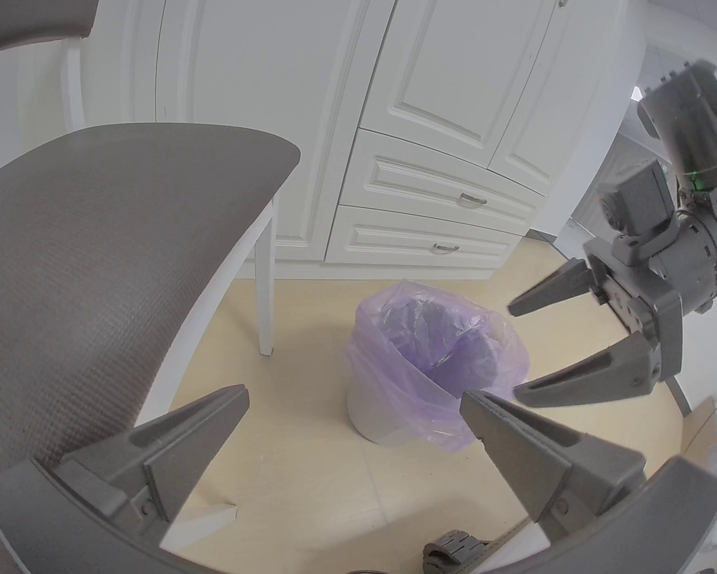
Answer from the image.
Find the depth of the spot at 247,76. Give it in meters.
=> 0.298 m
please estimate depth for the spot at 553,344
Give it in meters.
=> 0.818 m
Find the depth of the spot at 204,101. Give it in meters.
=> 0.302 m
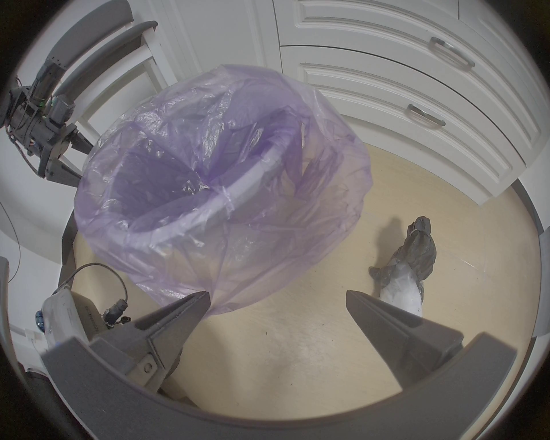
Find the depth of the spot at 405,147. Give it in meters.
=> 0.327 m
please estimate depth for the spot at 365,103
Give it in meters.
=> 0.290 m
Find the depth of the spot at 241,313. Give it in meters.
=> 0.259 m
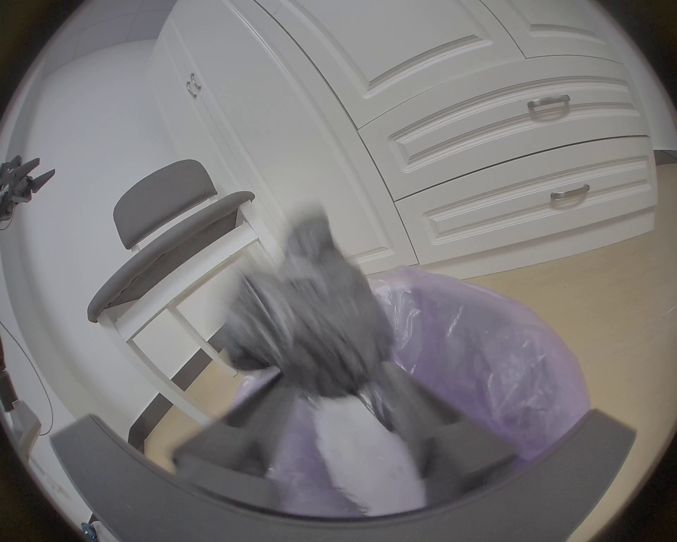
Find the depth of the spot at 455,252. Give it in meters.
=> 0.399 m
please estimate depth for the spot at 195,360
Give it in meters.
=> 0.713 m
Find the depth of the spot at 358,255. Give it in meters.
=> 0.546 m
